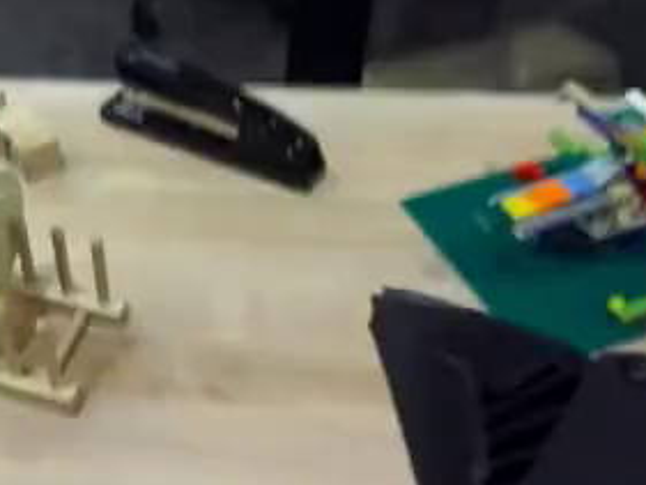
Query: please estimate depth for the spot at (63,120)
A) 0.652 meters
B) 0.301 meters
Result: A
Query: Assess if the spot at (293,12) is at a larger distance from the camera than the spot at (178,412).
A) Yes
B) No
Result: A
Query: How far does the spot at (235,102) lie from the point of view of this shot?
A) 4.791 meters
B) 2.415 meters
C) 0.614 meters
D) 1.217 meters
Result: C
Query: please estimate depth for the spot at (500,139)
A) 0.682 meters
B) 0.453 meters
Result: A
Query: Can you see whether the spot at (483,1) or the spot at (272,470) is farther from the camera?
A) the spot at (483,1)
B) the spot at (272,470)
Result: A
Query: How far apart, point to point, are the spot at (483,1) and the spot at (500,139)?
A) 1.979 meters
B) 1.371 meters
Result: A
